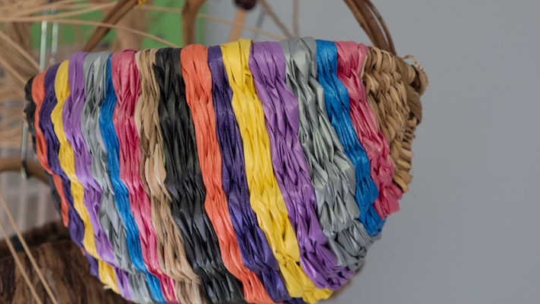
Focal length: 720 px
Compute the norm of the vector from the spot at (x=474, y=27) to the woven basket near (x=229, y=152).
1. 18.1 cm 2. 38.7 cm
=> 2
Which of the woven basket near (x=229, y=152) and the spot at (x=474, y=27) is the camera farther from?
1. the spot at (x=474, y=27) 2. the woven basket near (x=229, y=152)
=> 1
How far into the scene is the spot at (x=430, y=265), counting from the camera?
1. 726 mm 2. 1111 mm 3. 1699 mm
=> 1
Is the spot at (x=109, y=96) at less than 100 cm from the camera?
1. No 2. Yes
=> 2
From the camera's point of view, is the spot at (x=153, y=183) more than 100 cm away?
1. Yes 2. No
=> 2
